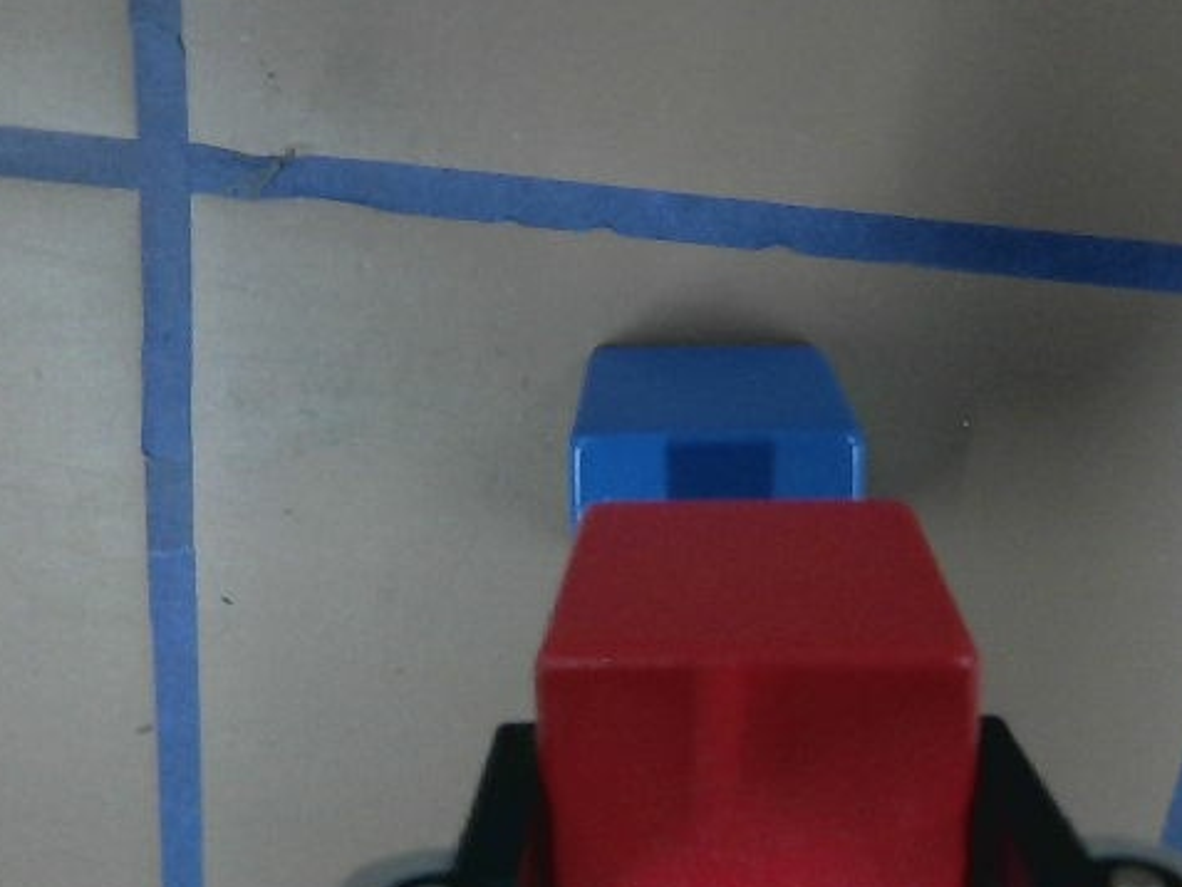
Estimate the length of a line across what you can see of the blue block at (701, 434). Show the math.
Real span ~ 4.8 cm
Opposite edges: (572, 436), (859, 432)
Span in pixels = sqrt((859 - 572)**2 + (436 - 432)**2) = 287 px
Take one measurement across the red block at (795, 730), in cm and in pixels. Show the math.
Real span ~ 4.8 cm
Opposite edges: (538, 730), (975, 730)
Span in pixels = 975 - 538 = 437 px
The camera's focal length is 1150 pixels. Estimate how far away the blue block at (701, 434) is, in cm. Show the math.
Distance from the camera = focal length * real span / span in pixels = 1150 * 4.8 / 287 = 19.2 cm
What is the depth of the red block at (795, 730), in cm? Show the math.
Distance from the camera = focal length * real span / span in pixels = 1150 * 4.8 / 437 = 12.6 cm
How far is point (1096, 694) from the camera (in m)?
0.261
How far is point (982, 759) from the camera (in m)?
0.140
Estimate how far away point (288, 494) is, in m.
0.245
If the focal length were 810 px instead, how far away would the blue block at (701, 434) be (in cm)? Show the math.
Distance from the camera = focal length * real span / span in pixels = 810 * 4.8 / 287 = 13.5 cm
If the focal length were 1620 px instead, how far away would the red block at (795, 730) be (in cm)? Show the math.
Distance from the camera = focal length * real span / span in pixels = 1620 * 4.8 / 437 = 17.8 cm
